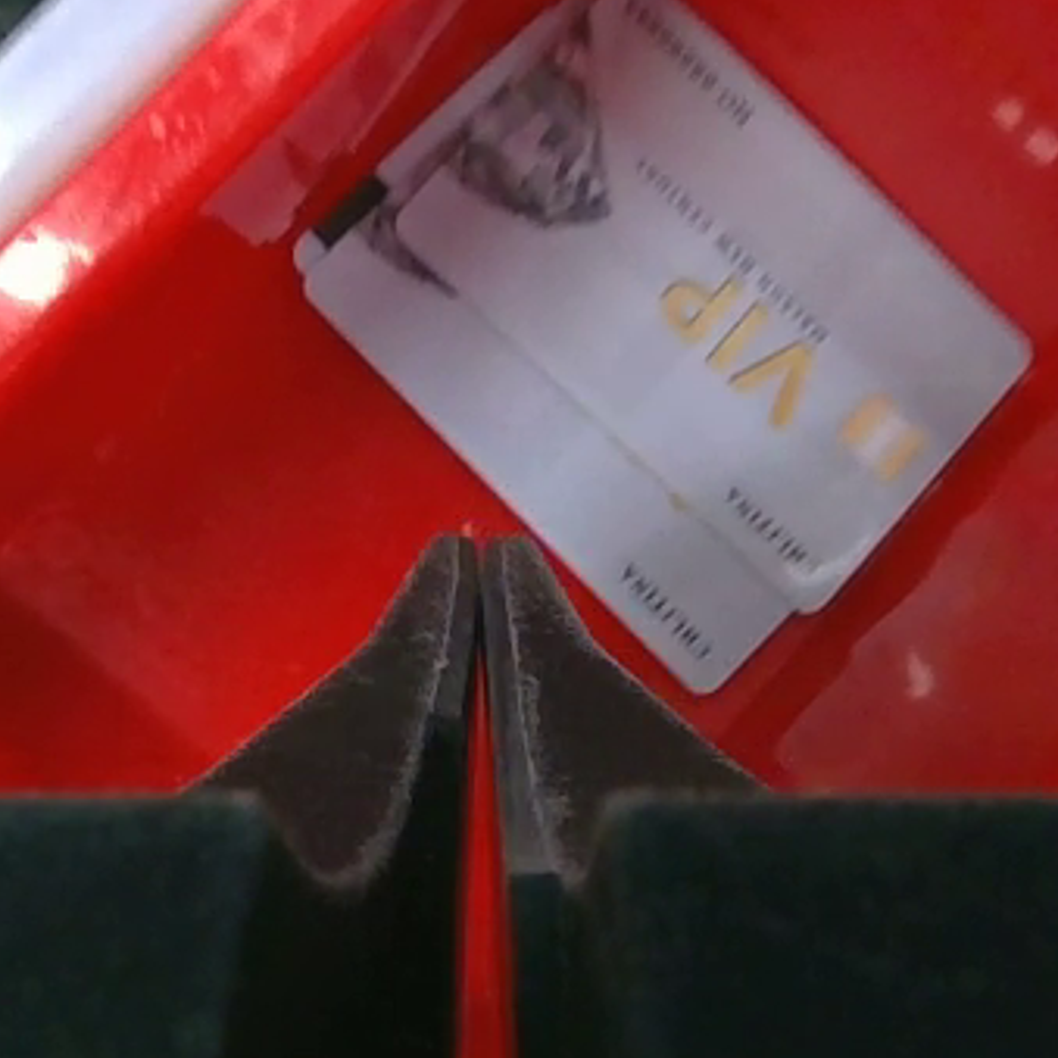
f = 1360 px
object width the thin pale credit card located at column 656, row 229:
56 millimeters
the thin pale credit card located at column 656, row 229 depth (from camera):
204 millimeters
